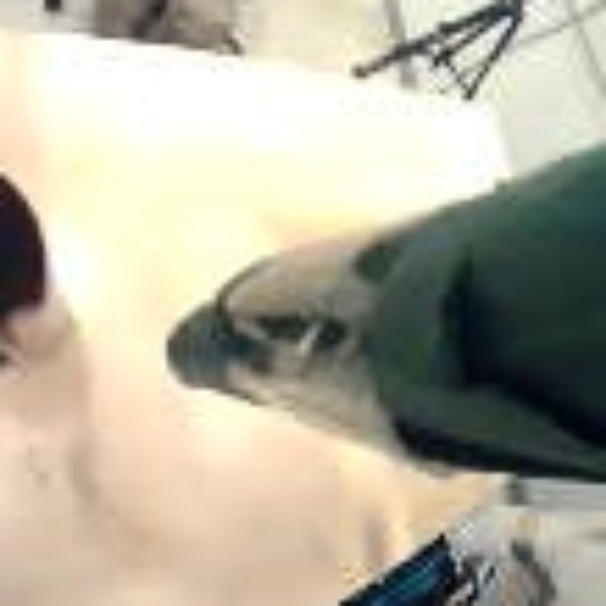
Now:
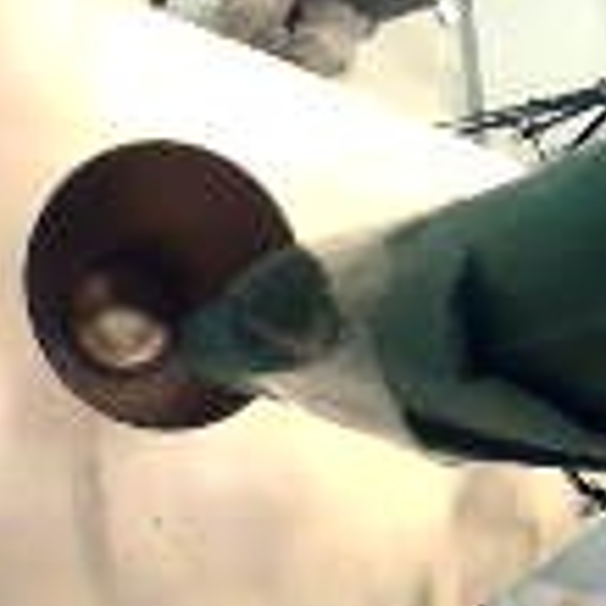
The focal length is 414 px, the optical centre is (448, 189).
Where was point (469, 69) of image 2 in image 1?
[388, 3]
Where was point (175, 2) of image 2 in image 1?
[69, 4]
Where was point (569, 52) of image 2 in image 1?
out of view
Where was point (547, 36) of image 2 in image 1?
out of view
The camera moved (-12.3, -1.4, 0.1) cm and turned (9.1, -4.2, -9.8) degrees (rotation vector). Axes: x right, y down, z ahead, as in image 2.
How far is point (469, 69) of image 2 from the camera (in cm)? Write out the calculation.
Same point in image 1: (388, 3)
Lens distortion: too large to triangulate
Depth by eye ≈ 209.5 cm
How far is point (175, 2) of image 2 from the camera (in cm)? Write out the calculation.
Same point in image 1: (69, 4)
Lens distortion: too large to triangulate
Depth by eye ≈ 107.0 cm
